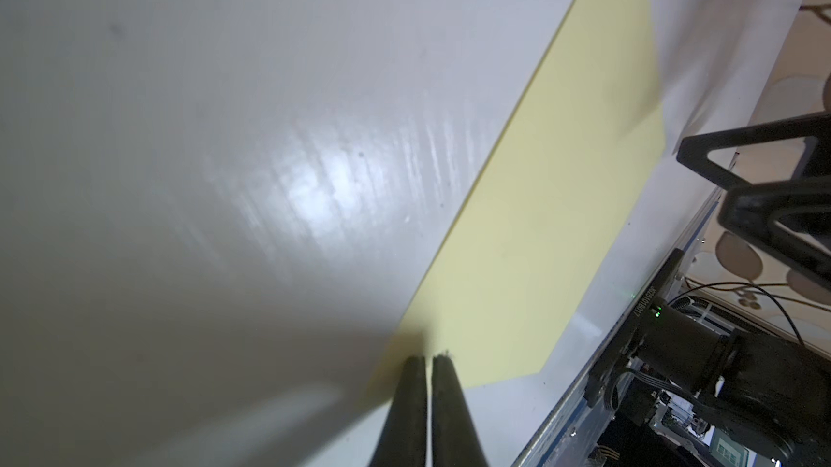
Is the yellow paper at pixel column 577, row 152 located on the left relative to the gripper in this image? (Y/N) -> N
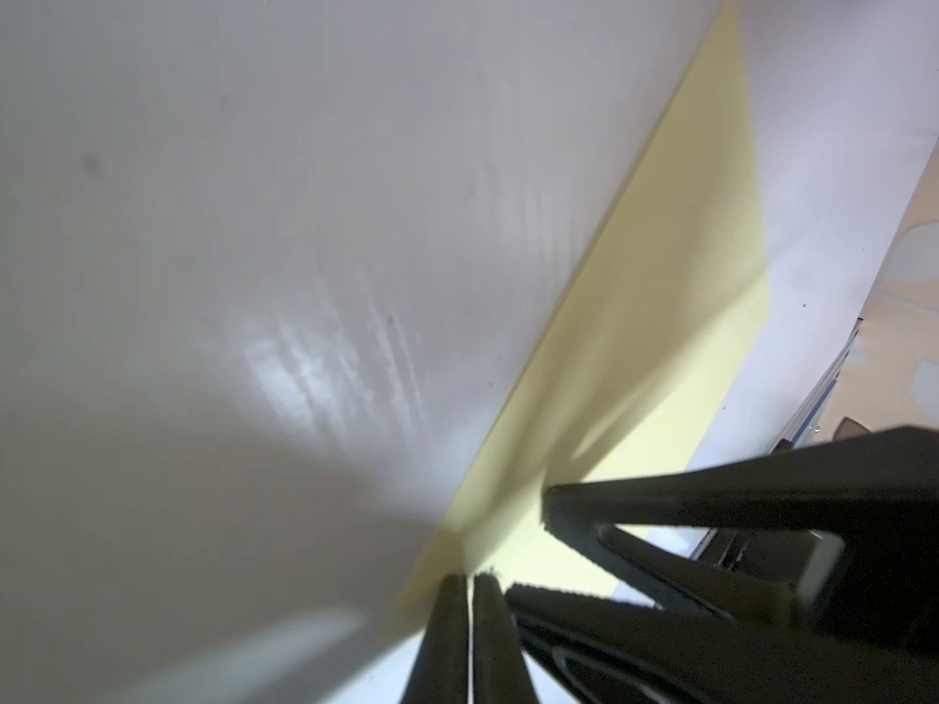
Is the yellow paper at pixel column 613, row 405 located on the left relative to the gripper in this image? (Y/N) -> N
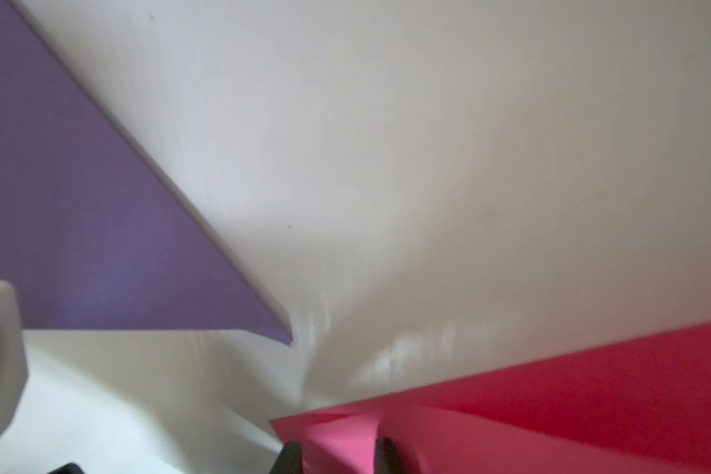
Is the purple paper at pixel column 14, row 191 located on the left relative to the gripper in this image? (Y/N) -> Y
